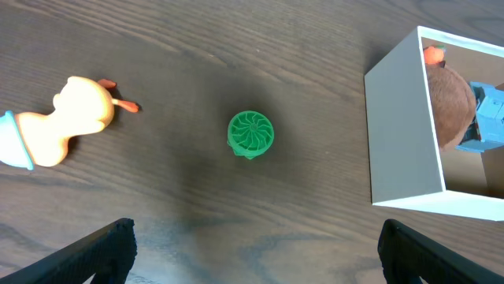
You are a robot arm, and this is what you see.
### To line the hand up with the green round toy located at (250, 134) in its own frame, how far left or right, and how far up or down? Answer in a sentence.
The sideways and vertical offset from the gripper's axis to the green round toy located at (250, 134) is 3 mm to the left and 43 mm down.

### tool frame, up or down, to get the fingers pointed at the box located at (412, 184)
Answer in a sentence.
To aim directly at the box located at (412, 184), the end effector must shift, in its own frame, down.

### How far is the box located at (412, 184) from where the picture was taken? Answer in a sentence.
Relative to the camera, the box located at (412, 184) sits at a depth of 252 mm.

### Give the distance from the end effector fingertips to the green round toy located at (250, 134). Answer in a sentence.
The gap from the gripper tips to the green round toy located at (250, 134) is around 189 mm.

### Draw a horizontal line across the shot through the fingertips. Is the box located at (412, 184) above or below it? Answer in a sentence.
The box located at (412, 184) appears above the fingertips in the shot.

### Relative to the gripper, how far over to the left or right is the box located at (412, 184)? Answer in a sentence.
Relative to the jaws, the side-to-side position of the box located at (412, 184) is 158 mm to the right.

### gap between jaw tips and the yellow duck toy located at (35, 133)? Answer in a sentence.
Distance from the claw tips to the yellow duck toy located at (35, 133) is estimated at 236 mm.

